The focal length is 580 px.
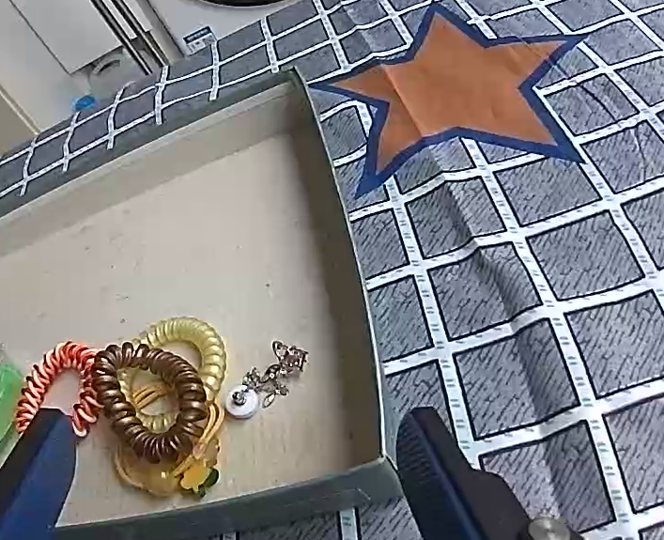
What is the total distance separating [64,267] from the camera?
0.308 m

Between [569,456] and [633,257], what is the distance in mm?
79

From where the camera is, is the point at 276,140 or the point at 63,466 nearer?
the point at 63,466

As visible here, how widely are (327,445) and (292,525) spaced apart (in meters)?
0.030

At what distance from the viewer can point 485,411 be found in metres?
0.184

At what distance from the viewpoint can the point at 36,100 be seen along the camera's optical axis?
1.026 meters

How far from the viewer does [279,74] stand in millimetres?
284

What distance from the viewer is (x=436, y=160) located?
0.254m

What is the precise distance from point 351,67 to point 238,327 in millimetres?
177

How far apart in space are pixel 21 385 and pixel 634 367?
263 mm

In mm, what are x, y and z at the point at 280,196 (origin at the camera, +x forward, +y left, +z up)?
(279, 25, 36)

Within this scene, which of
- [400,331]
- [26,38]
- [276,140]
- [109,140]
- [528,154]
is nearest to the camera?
[400,331]

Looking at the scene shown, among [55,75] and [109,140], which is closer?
[109,140]

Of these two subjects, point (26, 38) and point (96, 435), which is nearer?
point (96, 435)

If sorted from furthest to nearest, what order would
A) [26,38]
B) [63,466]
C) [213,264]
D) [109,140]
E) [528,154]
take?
[26,38]
[109,140]
[213,264]
[528,154]
[63,466]

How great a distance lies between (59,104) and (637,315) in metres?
1.238

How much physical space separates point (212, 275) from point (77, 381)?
0.082m

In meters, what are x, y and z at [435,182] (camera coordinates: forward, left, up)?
(0.249, -0.046, 0.038)

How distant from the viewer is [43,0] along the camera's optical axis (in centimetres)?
106.2

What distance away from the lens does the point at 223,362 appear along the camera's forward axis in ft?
0.719

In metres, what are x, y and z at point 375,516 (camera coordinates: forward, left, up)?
(0.175, -0.016, -0.079)

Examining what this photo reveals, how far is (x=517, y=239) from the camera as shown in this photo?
0.218 metres

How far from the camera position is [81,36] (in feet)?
3.770
